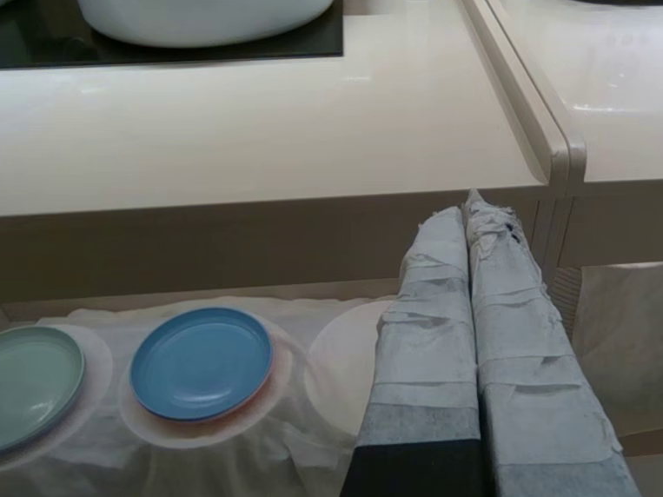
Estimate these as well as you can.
**Question:** From the camera's point of view, which is nearer: the mint-green plate at 2,389 or pixel 610,141? Tell me briefly.
**Answer:** It looks like pixel 610,141 is nearer.

**Question:** From the camera's point of view, which is nearer: the blue plate at 200,362 or pixel 376,188? Tell me briefly.
**Answer:** It looks like pixel 376,188 is nearer.

**Question:** From the camera's point of view, which is nearer: pixel 586,224 or pixel 626,98? Tell me briefly.
**Answer:** It looks like pixel 586,224 is nearer.

**Question:** From the camera's point of view, which is nearer: pixel 132,341 or pixel 67,185? Tell me briefly.
**Answer:** It looks like pixel 67,185 is nearer.

**Question:** Distance, the blue plate at 200,362 to the mint-green plate at 2,389? A rough figure will do. Tell me briefly.
**Answer:** ~272 millimetres

**Question:** I want to know how far pixel 258,87 is from the camera. A rough figure will do. Tell me briefly.
**Answer:** Close to 597 millimetres.

**Question:** Distance, pixel 67,185 to pixel 626,98? A rough figure will do. Tell me briefly.
**Answer:** Somewhere around 523 millimetres.

